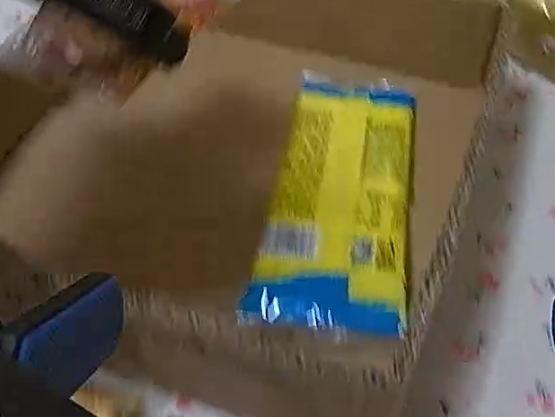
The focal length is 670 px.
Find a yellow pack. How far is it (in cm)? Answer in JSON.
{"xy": [330, 264], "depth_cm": 28.8}
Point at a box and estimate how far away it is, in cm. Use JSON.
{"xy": [15, 191], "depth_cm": 33.4}
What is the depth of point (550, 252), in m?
0.33
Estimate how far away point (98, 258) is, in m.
0.31
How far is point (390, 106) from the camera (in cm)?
36.7
